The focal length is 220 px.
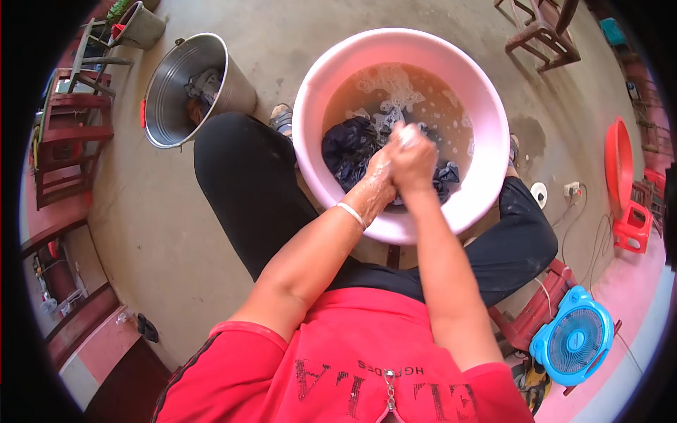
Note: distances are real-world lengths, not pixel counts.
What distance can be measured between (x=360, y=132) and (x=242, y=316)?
53.1 centimetres

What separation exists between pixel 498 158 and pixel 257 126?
23.66 inches

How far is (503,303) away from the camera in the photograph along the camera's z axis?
87.0 cm

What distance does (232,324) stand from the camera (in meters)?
0.177

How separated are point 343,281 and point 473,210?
40.9 centimetres

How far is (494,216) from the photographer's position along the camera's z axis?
72.3 cm

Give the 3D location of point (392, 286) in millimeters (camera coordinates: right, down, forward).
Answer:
(69, 114, 342)

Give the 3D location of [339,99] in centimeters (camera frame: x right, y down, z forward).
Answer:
(-3.2, -34.3, 56.5)

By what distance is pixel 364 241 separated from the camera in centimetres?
75.8

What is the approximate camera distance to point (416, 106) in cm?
56.6

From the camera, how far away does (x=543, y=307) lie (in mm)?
524

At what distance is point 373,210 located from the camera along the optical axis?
1.157 feet

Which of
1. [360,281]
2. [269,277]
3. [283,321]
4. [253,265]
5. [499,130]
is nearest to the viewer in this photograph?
[283,321]

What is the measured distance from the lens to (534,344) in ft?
1.720

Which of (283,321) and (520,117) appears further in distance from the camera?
(520,117)

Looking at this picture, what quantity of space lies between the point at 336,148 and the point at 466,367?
0.560 meters

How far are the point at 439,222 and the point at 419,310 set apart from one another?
0.150 meters

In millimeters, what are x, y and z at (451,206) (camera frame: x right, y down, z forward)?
(300, -31, 596)

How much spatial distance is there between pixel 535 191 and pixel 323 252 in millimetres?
950

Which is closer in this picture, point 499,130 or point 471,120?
point 499,130

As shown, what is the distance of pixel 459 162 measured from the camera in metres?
0.610

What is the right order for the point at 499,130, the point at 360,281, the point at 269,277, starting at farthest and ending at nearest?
the point at 499,130 > the point at 360,281 > the point at 269,277

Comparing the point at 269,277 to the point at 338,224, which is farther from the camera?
the point at 338,224
